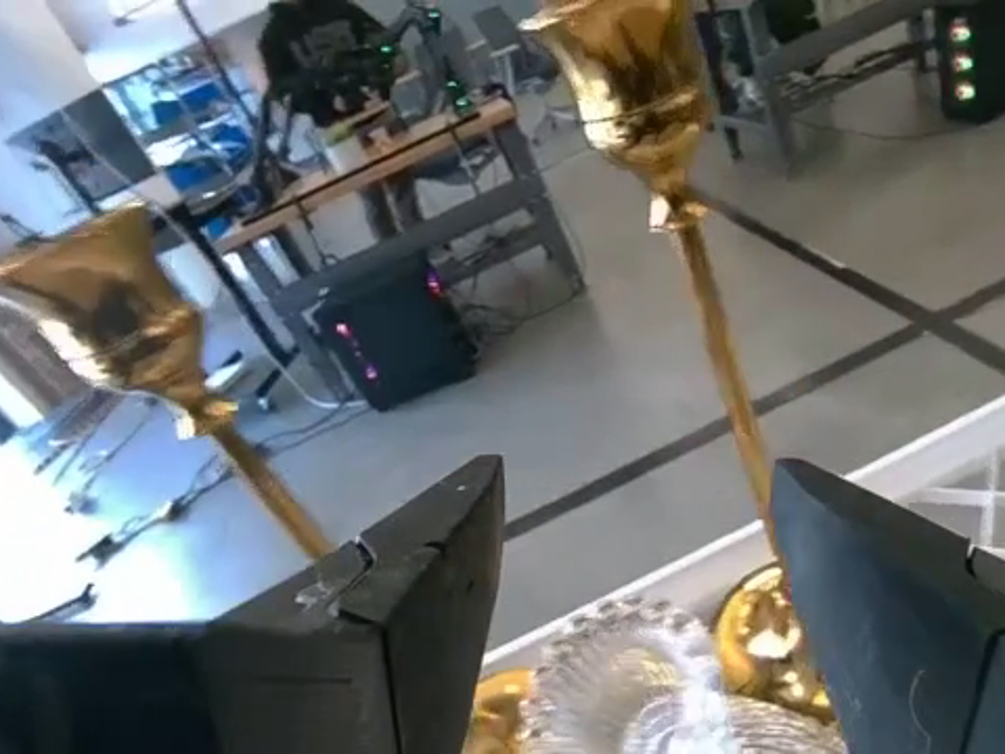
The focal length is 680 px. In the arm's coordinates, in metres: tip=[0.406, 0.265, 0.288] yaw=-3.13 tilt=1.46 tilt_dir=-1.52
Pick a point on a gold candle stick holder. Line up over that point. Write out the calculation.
Gold candle stick holder: pixel (86, 283)
Going straight down, the gripper lands at: (691, 659)
Gap right in the picture ≈ -0.089 m
Gap up in the picture ≈ 0.029 m
Picture right, in the arm's axes = (cos(yaw), sin(yaw)) = (cos(-3.13), sin(-3.13)) = (-1.000, -0.012)
Picture up, in the arm's axes = (-sin(yaw), cos(yaw)) = (0.012, -1.000)
Move = gap right × picture right + gap up × picture up = -0.089 × (-1.000, -0.012) + 0.029 × (0.012, -1.000) = (0.089, -0.028) m
Goal = tip + move = (0.406, 0.265) + (0.089, -0.028) = (0.495, 0.237) m
Distance to move = √(0.089² + (-0.028)²) = 0.093 m
Lined up already (within 0.02 m)? 0.093 ≥ 0.02, so no
